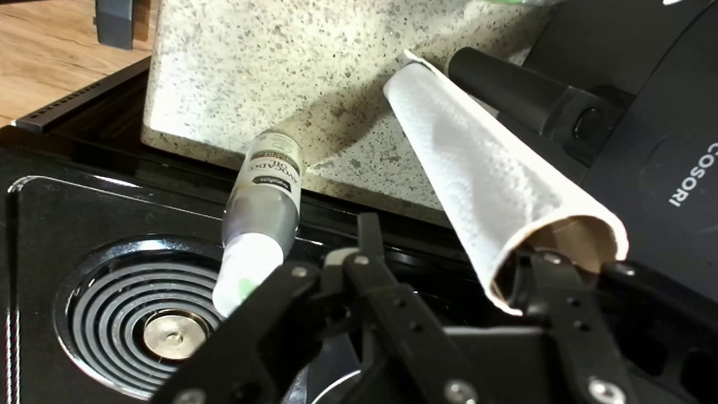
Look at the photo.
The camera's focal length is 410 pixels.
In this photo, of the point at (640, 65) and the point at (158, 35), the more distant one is the point at (158, 35).
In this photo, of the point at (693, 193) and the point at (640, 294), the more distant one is the point at (693, 193).
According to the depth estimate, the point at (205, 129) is thirty-nine centimetres from the camera.
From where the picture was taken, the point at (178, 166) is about thirty-nine centimetres away.
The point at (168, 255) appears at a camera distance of thirty-nine centimetres.
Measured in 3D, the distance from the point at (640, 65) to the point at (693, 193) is nine centimetres.
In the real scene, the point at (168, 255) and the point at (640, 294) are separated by thirty-eight centimetres, point to point.
